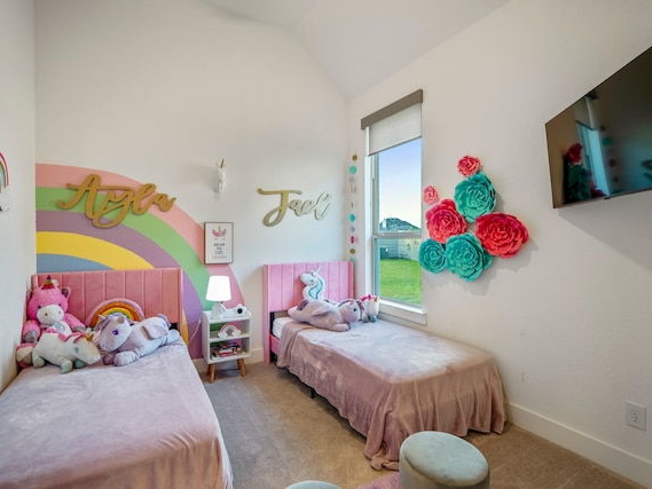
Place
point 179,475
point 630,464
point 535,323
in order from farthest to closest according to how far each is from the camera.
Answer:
point 535,323, point 630,464, point 179,475

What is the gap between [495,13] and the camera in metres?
2.42

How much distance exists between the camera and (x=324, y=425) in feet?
7.45

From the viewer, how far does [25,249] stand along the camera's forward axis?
7.58 ft

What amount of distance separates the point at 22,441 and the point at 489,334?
2.57 metres

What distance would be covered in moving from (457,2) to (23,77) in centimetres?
302

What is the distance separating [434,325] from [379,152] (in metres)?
1.79

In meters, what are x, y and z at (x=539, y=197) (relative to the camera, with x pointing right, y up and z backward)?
(1.32, 0.29, -2.20)

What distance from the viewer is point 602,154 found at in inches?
65.4

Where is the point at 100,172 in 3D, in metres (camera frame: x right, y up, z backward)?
(-1.79, 0.57, -2.75)

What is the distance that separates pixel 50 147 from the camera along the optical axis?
8.50ft

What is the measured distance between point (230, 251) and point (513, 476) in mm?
2590

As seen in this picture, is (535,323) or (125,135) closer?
(535,323)

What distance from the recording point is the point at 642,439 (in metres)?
1.77

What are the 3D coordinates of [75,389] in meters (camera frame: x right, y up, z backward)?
(-1.27, -0.74, -1.75)

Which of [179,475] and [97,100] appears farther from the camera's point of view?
[97,100]

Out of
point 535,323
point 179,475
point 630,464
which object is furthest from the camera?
point 535,323

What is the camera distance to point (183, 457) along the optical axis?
4.38ft

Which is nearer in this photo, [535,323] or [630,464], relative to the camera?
[630,464]

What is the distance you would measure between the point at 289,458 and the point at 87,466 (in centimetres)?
104

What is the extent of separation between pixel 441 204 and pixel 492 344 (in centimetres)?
108

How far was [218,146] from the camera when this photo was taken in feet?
10.6

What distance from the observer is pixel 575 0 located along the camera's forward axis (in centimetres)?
198
